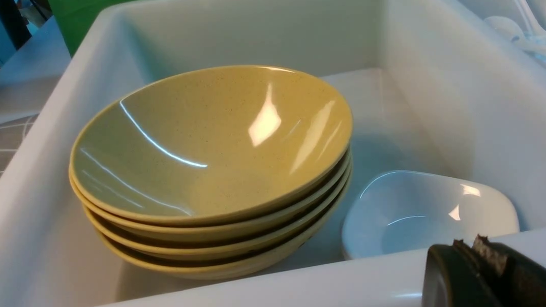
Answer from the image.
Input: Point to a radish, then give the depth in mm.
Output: I don't see any radish in this image.
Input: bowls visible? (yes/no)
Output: yes
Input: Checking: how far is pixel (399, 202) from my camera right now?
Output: 400 mm
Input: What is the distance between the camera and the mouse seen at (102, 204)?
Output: The camera can't see the mouse from here.
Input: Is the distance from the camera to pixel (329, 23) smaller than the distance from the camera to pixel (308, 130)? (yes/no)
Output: no
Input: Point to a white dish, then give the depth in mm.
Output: (426, 212), 396 mm
